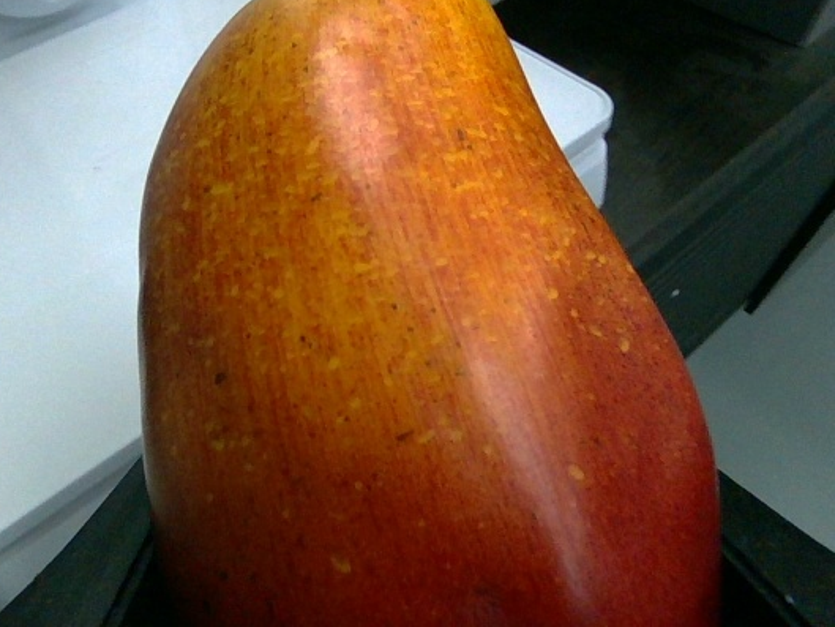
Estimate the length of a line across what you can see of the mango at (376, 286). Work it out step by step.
Real span: about 5.6 cm
Edges: (141, 286), (644, 286)
Apparent span = 644 - 141 = 503 px
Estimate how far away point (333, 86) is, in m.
0.068
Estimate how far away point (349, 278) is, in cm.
6.0
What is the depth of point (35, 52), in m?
0.388
